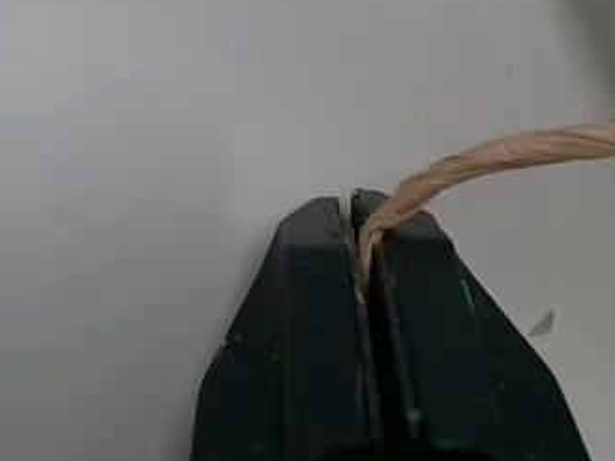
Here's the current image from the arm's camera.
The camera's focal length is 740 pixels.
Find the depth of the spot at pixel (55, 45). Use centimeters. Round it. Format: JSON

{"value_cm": 9}

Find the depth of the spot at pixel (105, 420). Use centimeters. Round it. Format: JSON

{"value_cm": 9}

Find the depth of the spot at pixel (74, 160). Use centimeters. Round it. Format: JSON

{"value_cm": 9}

